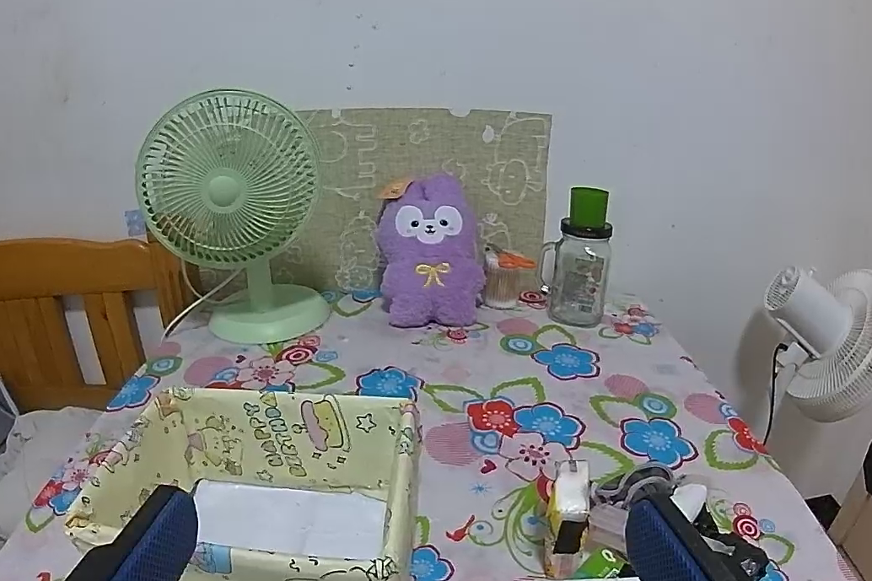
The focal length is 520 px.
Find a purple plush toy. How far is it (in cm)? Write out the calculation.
Location: (425, 234)
Edges: (386, 256), (476, 247)
Apparent size = √((476 − 386)² + (256 − 247)²) = 90 px
Real size ≈ 12.3 cm
Depth = focal length × real size ÷ apparent size = 520 × 12.3 ÷ 90 = 71.1 cm
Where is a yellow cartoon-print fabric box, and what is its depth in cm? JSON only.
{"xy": [275, 438], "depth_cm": 37.6}
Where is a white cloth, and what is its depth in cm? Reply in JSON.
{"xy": [40, 438], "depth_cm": 59.6}
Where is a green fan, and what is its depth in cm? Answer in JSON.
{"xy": [228, 169], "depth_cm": 51.6}
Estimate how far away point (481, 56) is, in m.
0.67
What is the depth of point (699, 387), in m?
0.55
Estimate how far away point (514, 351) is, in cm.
63.2
